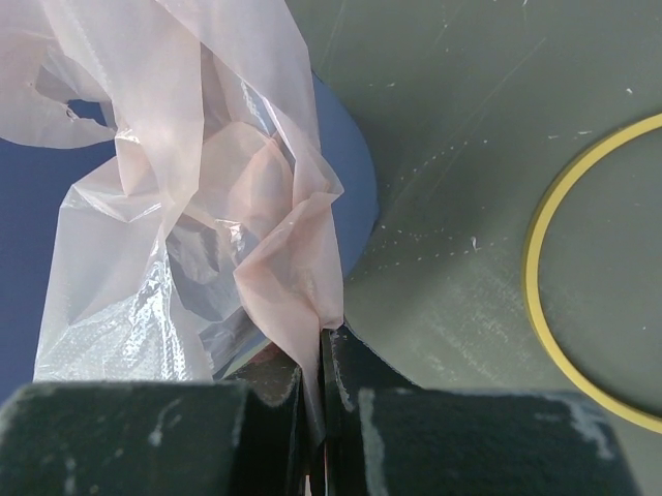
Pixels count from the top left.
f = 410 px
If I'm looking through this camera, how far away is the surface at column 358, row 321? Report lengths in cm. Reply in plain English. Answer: 39.3 cm or so.
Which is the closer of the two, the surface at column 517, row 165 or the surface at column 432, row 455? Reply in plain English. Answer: I'd say the surface at column 432, row 455.
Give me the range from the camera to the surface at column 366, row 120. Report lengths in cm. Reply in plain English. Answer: 37.7 cm.
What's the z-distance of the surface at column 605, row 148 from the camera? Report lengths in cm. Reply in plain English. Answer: Approximately 30.2 cm.
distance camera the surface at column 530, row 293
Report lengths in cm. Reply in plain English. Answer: The depth is 32.8 cm.
